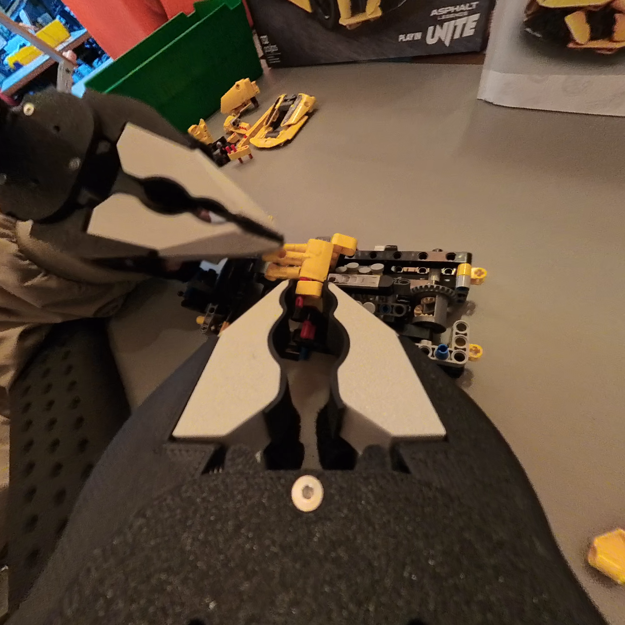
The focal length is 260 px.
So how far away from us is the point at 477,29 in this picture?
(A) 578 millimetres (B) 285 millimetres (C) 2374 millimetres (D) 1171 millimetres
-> B
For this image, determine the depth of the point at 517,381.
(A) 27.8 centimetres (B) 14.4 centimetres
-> B
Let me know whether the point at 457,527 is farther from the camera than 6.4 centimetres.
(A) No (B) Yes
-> A
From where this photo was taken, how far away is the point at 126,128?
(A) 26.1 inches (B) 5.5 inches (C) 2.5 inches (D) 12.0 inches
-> B
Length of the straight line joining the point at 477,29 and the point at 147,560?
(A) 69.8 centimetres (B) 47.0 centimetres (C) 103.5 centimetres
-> B
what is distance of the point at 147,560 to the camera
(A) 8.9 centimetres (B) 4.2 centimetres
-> B
